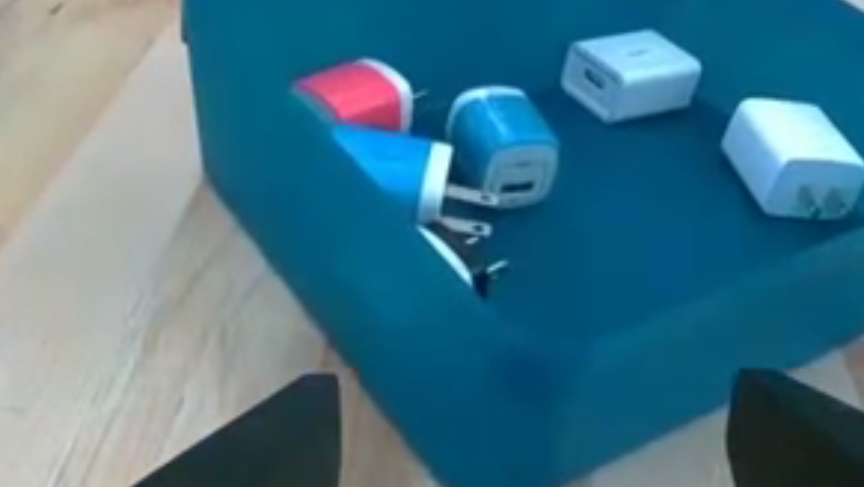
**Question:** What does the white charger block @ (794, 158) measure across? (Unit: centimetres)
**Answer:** approximately 5.8 centimetres

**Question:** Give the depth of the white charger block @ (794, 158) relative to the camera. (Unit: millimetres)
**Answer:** approximately 359 millimetres

